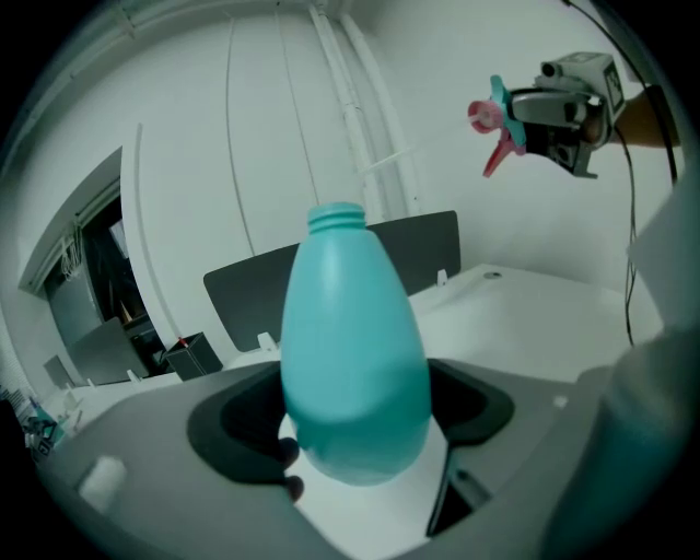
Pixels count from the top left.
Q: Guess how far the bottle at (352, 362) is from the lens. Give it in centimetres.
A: 5.7
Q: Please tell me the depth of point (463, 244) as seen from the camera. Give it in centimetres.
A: 69.8
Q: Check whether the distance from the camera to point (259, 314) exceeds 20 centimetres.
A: Yes
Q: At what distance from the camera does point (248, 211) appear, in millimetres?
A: 538
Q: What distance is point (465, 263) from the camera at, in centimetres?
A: 71.5
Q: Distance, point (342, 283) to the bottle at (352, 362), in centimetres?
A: 3.0
